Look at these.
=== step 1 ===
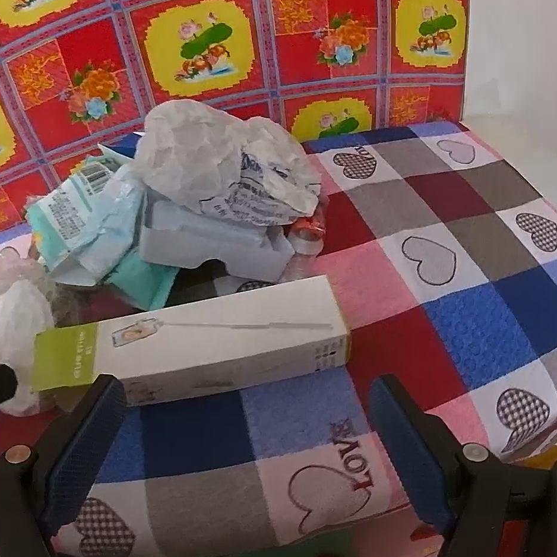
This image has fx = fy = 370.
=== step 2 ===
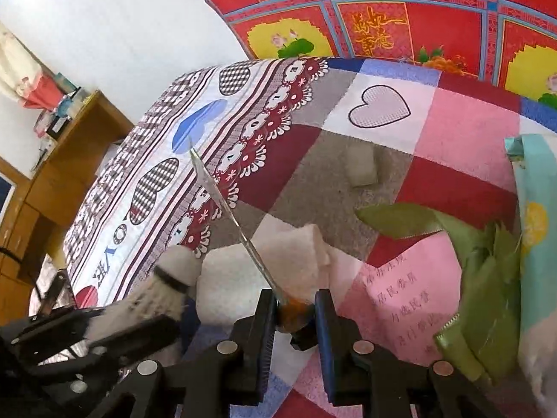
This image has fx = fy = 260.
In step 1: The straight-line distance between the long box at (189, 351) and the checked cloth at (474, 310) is 8.5 in.
